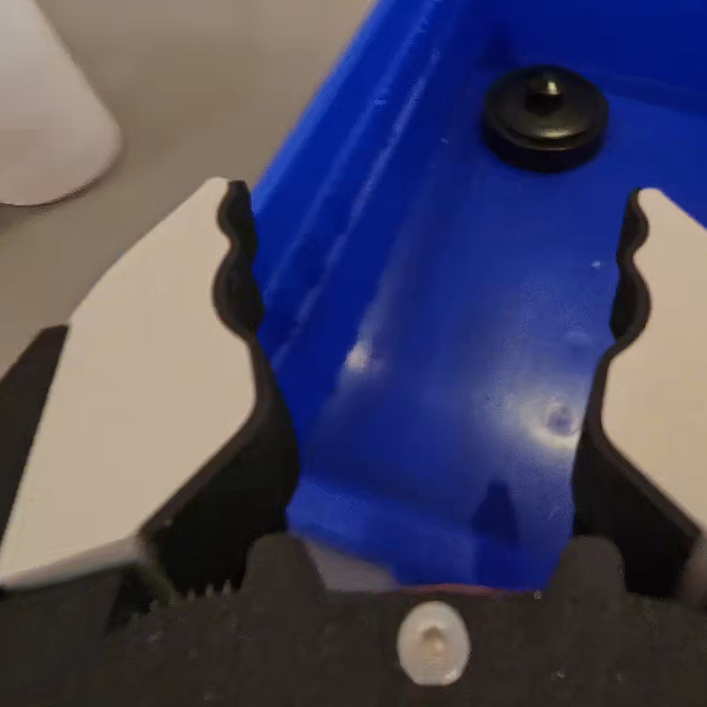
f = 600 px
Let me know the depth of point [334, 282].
22.9 cm

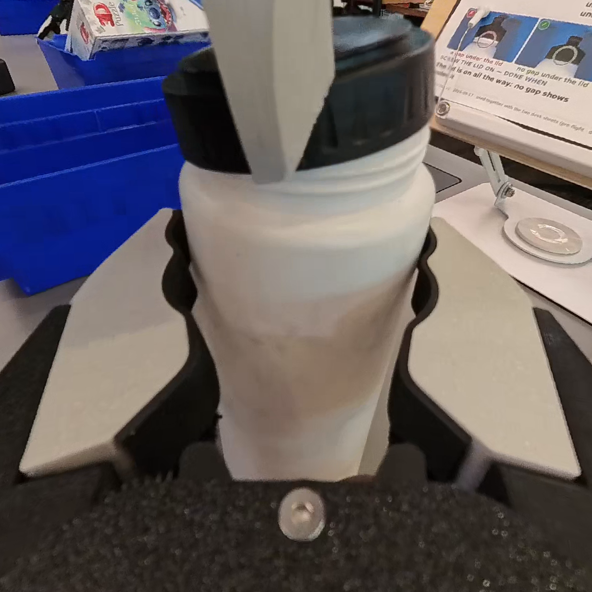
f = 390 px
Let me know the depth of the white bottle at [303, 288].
9.4 cm

